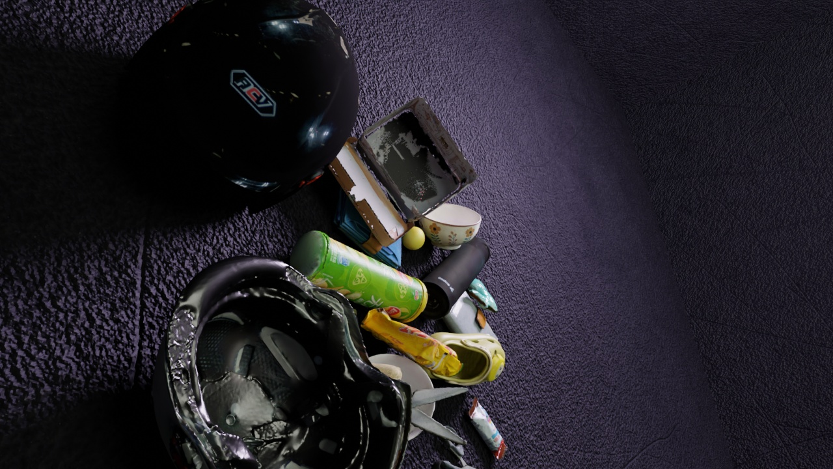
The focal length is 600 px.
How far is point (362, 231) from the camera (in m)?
0.924
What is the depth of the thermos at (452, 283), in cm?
107.2
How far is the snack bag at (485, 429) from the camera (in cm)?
99.7
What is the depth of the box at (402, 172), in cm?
97.1
